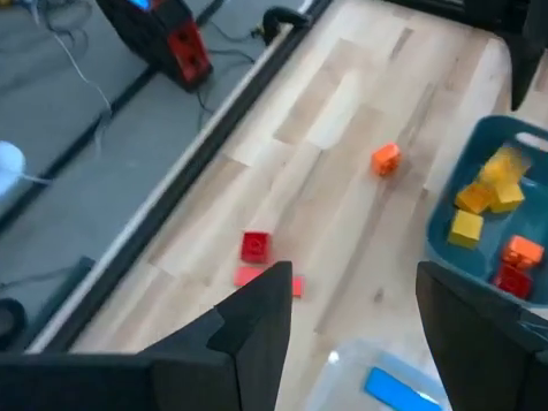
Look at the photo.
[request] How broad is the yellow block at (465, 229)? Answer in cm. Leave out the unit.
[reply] 3.1
